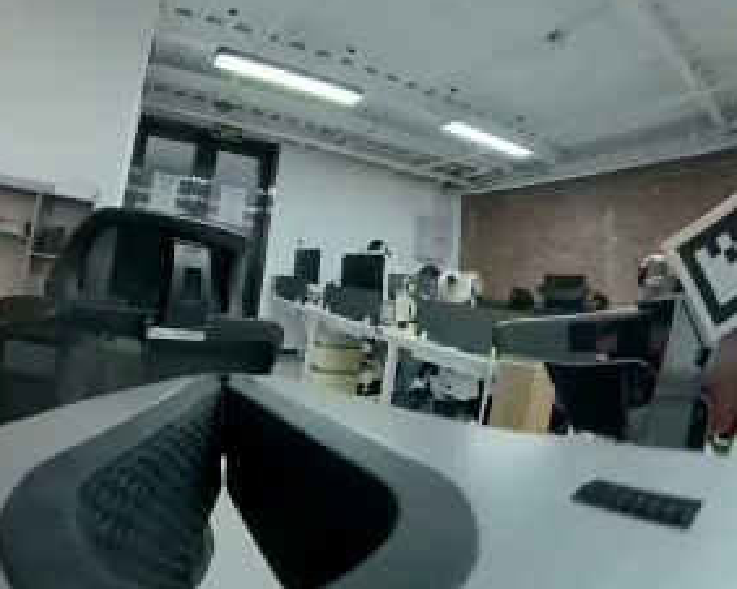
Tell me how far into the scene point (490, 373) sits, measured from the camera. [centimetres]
210.7 cm
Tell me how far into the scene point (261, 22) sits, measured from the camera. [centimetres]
238.9 cm
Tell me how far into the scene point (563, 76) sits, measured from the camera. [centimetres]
320.9 cm
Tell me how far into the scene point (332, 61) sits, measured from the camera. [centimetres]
298.4 cm
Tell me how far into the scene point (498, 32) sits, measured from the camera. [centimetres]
260.3 cm
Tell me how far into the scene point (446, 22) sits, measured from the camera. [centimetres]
247.7 cm
